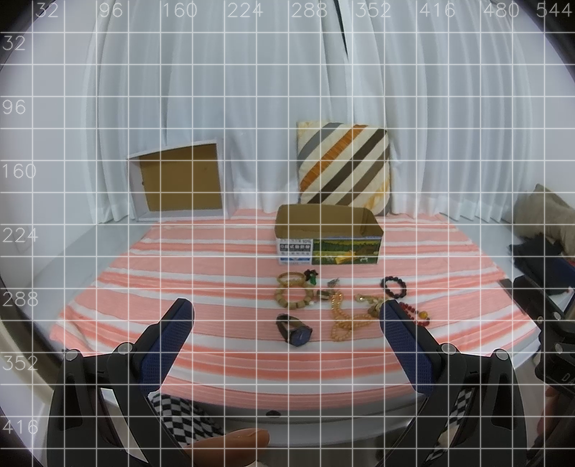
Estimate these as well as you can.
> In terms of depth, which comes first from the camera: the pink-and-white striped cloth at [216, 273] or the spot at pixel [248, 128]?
The pink-and-white striped cloth at [216, 273].
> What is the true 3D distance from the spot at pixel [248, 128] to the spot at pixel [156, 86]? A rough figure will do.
48cm.
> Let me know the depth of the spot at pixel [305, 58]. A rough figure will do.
67cm.
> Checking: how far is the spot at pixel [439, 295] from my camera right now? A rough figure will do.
44cm.
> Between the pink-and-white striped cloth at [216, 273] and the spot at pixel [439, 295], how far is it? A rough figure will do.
58cm.
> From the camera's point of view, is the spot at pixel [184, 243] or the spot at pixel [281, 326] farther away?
The spot at pixel [184, 243].
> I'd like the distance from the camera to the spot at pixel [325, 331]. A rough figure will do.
39cm.
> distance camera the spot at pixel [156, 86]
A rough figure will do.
67cm.
